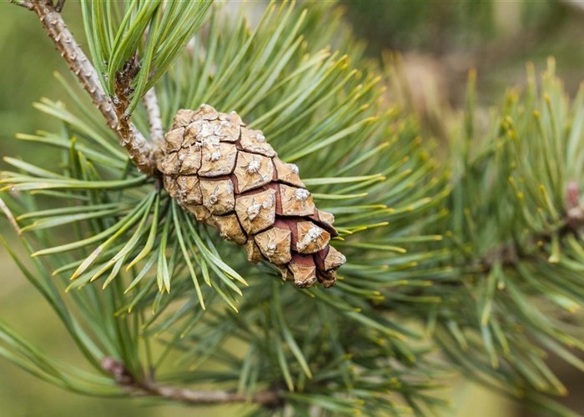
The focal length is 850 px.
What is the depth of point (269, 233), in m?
0.181
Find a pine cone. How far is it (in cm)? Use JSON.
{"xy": [248, 194], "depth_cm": 18.3}
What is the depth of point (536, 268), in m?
0.250
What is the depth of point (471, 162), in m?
0.249
